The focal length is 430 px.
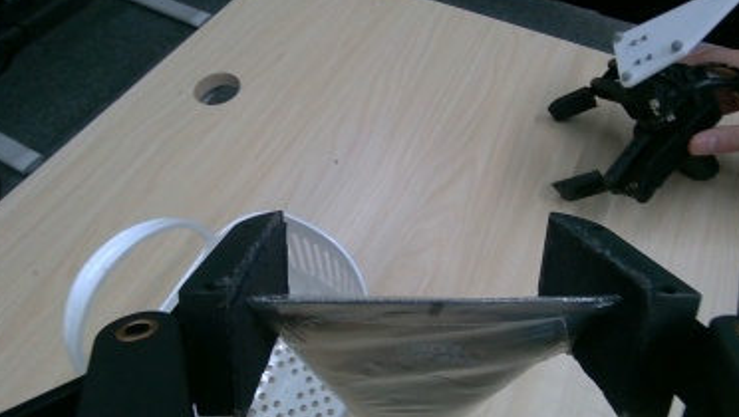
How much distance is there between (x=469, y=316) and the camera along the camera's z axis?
0.212 feet

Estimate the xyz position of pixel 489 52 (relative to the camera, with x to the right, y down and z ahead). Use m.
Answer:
(0.137, -0.178, 0.490)

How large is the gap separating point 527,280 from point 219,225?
26.4cm

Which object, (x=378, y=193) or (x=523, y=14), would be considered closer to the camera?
(x=378, y=193)

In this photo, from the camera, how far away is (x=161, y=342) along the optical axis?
6.4cm

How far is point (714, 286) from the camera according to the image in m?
0.34

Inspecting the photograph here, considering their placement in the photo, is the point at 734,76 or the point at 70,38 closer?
the point at 734,76

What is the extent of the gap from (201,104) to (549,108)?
357 mm

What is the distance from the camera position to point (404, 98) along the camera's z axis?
45.4cm

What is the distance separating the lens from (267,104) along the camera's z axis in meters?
0.45

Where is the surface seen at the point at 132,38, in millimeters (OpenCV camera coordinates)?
(-827, -593, 1516)

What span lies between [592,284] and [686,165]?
389 mm

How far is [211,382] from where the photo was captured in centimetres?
7.1

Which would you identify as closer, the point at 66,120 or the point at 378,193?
the point at 378,193

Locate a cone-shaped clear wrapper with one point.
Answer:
(424, 358)

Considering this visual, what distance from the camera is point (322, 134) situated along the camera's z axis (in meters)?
0.43

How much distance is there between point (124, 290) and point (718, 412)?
1.250ft

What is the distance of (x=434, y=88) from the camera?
1.513 ft
